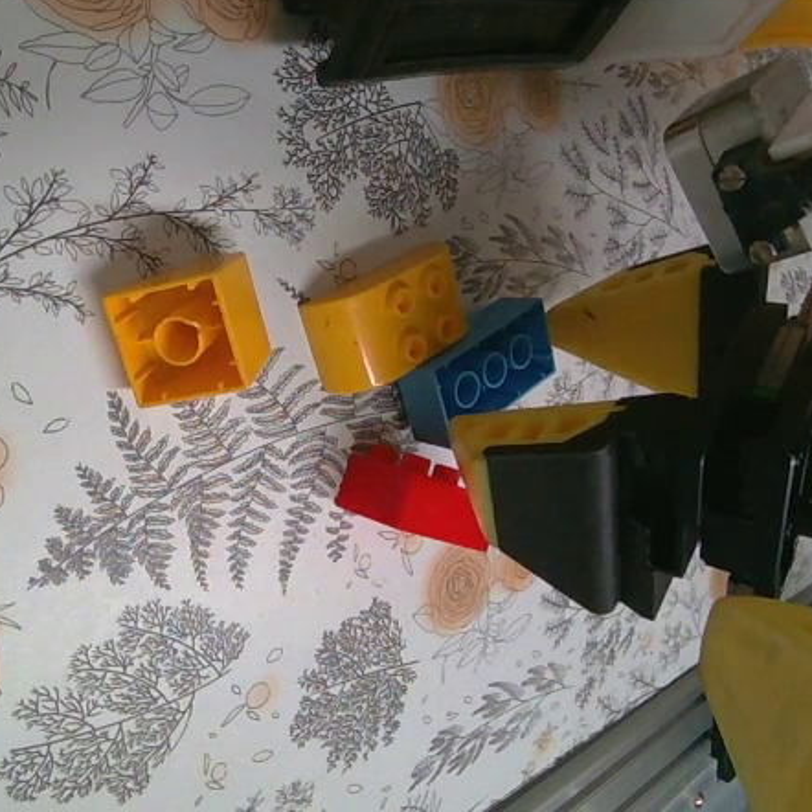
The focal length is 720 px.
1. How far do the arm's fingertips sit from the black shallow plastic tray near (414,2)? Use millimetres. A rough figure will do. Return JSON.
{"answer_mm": 160}
